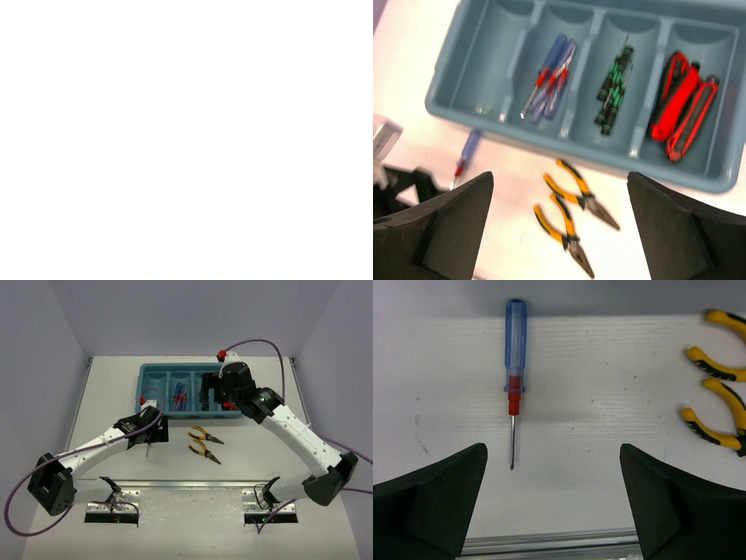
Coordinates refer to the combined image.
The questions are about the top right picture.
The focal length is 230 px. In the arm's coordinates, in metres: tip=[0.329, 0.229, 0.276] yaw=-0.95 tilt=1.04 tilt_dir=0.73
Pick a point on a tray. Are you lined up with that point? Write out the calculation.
Tray: pixel (460, 117)
Where the gripper would land, going straight down: (588, 181)
Gap right in the picture ≈ -0.207 m
Gap up in the picture ≈ 0.109 m
Picture right, in the arm's axes = (cos(yaw), sin(yaw)) = (cos(-0.95), sin(-0.95)) = (0.582, -0.813)
Picture up, in the arm's axes = (-sin(yaw), cos(yaw)) = (0.813, 0.582)
Move = gap right · picture right + gap up · picture up = -0.207 · (0.582, -0.813) + 0.109 · (0.813, 0.582) = (-0.032, 0.232) m
Target = tip + move = (0.329, 0.229) + (-0.032, 0.232) = (0.297, 0.461) m
Distance to move = √((-0.032)² + 0.232²) = 0.234 m
Lined up (within 0.02 m)? 0.234 ≥ 0.02, so no
